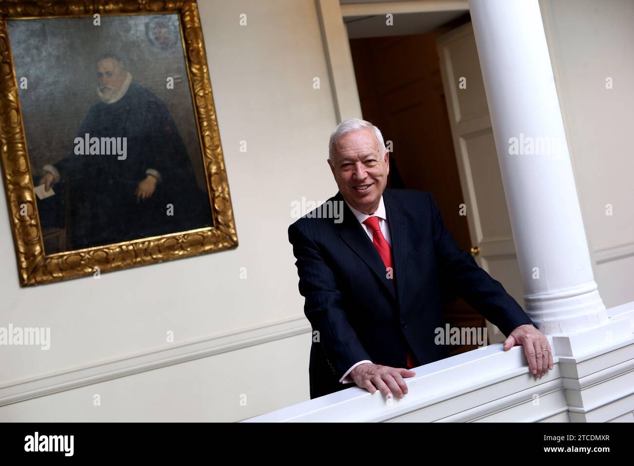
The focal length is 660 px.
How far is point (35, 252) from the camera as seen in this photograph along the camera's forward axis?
3.77 metres

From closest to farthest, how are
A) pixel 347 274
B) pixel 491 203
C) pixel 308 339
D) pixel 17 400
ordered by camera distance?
pixel 347 274 < pixel 17 400 < pixel 308 339 < pixel 491 203

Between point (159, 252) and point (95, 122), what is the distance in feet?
2.90

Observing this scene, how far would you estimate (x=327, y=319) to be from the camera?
7.38 ft

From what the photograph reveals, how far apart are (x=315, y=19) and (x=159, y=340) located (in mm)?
2460

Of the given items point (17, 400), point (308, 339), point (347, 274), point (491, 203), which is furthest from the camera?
point (491, 203)

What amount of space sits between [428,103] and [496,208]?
2.43 meters

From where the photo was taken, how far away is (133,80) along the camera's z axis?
413 centimetres

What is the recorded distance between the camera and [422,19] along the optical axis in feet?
17.5

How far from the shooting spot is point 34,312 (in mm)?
3764

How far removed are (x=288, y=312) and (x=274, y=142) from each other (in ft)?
3.80

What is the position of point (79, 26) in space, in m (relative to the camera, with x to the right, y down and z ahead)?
(-1.45, -1.26, 4.00)

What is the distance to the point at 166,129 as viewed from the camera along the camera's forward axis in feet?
13.7

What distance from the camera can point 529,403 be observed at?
233cm

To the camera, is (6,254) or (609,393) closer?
(609,393)

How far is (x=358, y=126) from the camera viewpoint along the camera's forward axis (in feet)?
7.97

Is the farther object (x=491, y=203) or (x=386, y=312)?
(x=491, y=203)

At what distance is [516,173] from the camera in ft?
8.63

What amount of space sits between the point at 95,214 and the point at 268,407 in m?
1.62

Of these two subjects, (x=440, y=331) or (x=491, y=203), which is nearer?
(x=440, y=331)

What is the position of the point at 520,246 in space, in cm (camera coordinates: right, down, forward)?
(83, 6, 269)

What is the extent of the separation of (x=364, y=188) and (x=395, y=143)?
5.90 metres

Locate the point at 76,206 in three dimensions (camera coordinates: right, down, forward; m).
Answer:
(-1.43, -0.16, 3.91)
